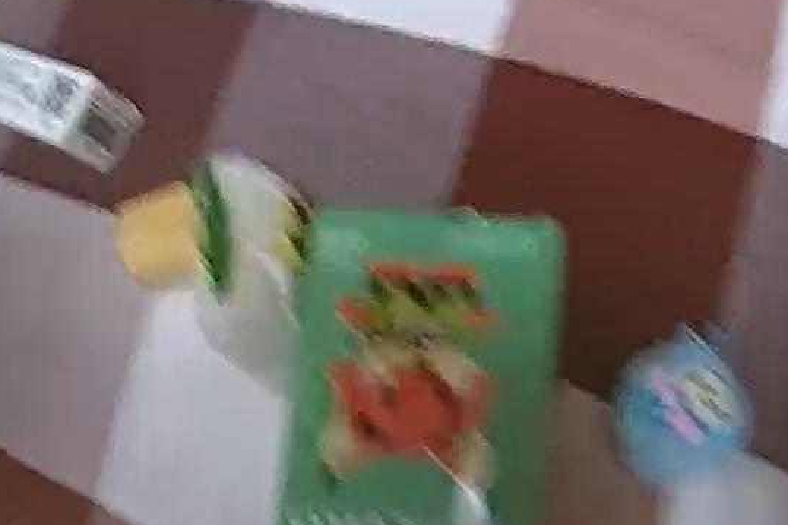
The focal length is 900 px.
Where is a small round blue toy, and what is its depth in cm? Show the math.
Location: (683, 407)
Edges: (645, 346), (709, 473)
Span in pixels = √((709 - 645)² + (473 - 346)²) = 142 px
Actual span ≈ 4.1 cm
Distance from the camera = focal length × actual span / span in pixels = 900 × 4.1 / 142 = 26.0 cm
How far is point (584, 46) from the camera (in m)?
0.299
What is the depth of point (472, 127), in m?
0.302
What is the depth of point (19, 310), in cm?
33.9
